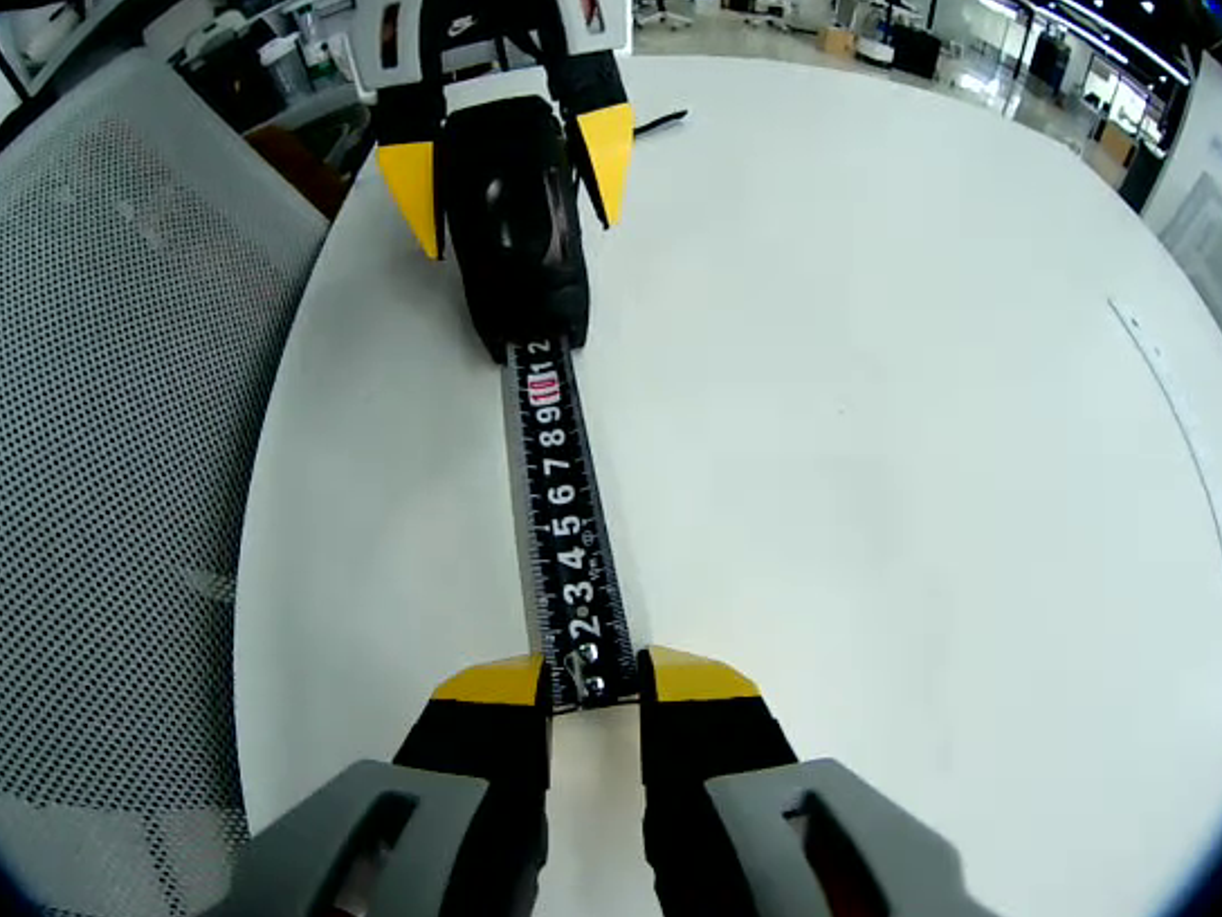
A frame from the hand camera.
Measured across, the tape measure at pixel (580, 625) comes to 2.4 centimetres.
